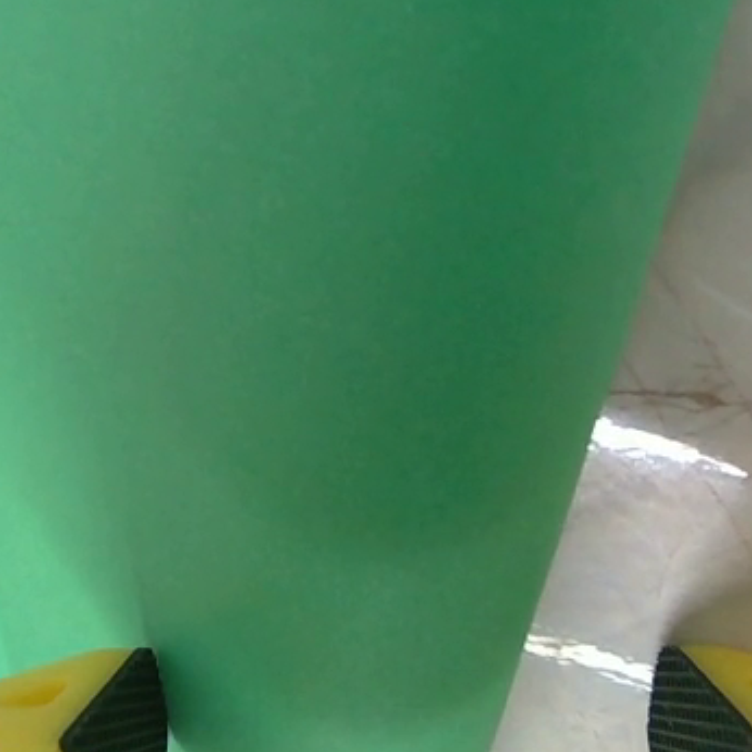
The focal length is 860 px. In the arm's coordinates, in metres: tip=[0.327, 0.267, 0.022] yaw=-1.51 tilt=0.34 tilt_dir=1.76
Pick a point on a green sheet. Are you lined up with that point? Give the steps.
Green sheet: pixel (264, 157)
Where the gripper would land: (421, 652)
Offset right in the image ≈ -0.015 m
Offset up in the image ≈ 0.055 m
Image right, in the arm's axes = (cos(yaw), sin(yaw)) = (cos(-1.51), sin(-1.51)) = (0.061, -0.998)
Image up, in the arm's axes = (-sin(yaw), cos(yaw)) = (0.998, 0.061)
Move = offset right · image right + offset up · image up = -0.015 · (0.061, -0.998) + 0.055 · (0.998, 0.061) = (0.054, 0.018) m
Goal = tip + move = (0.327, 0.267) + (0.054, 0.018) = (0.381, 0.285) m
Length of the move = √(0.054² + 0.018²) = 0.057 m
Lined up (within 0.02 m)? 0.057 ≥ 0.02, so no
